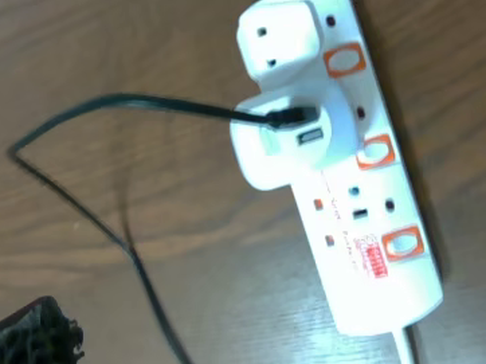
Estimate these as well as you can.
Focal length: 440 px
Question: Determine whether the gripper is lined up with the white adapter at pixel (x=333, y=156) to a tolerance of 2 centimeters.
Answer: nope

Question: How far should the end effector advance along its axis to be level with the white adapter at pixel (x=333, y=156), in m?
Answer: 0.130 meters

